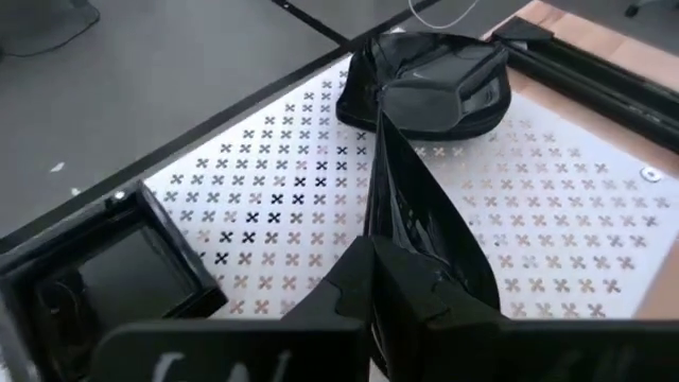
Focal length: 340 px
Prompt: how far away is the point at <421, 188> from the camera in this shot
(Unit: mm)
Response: About 144 millimetres.

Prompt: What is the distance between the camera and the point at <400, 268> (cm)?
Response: About 8.0 centimetres.

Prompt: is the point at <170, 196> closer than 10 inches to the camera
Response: Yes.

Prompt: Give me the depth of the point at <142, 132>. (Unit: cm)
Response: About 151.0 centimetres.

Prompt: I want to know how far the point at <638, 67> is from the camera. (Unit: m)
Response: About 0.429 metres.

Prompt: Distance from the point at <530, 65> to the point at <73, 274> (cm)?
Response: About 49.7 centimetres.

